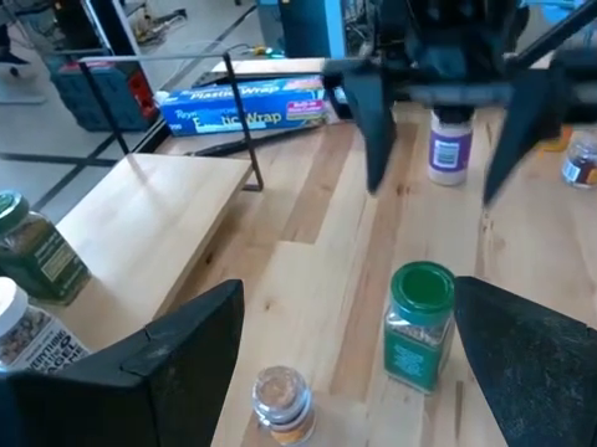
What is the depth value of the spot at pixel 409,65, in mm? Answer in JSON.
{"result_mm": 272}
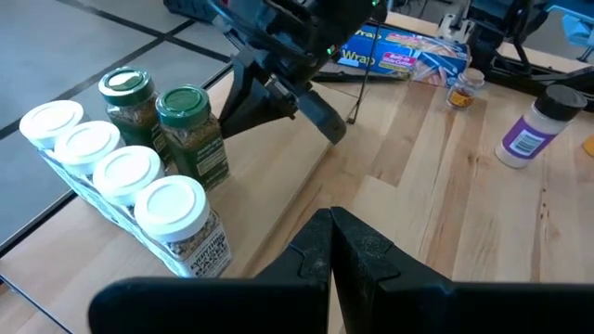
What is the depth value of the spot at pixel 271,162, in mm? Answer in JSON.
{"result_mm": 356}
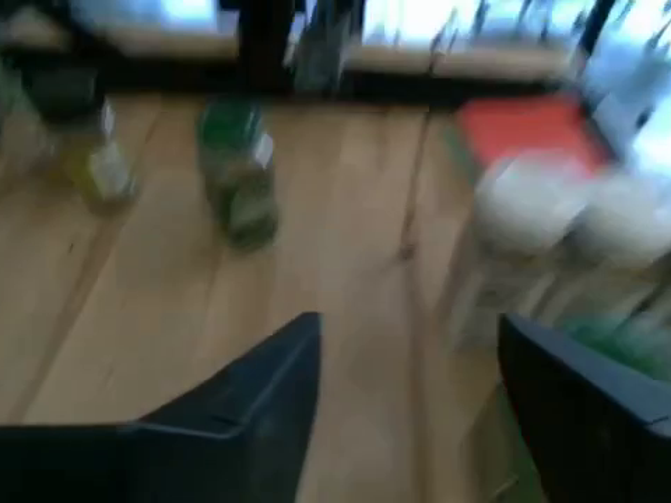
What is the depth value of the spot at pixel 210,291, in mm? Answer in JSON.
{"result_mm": 343}
